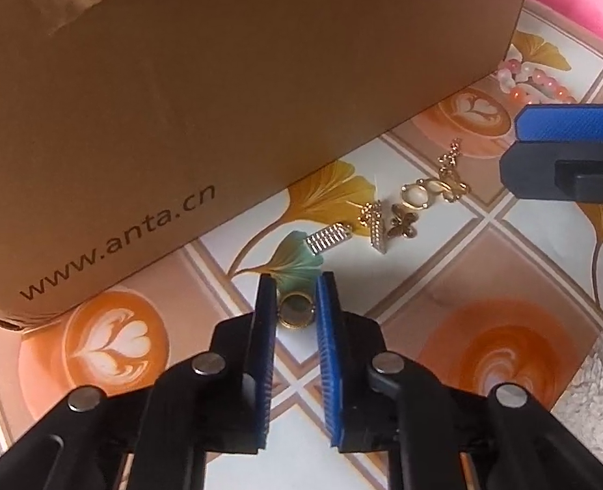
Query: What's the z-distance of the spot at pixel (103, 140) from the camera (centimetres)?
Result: Maybe 9 centimetres.
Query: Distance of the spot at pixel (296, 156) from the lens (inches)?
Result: Looks like 6 inches.
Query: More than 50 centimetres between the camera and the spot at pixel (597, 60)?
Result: No
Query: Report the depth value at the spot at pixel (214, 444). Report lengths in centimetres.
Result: That's 7 centimetres.
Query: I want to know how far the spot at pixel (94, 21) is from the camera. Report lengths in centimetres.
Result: Roughly 6 centimetres.
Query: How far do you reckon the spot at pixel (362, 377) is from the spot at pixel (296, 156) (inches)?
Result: They're about 3 inches apart.
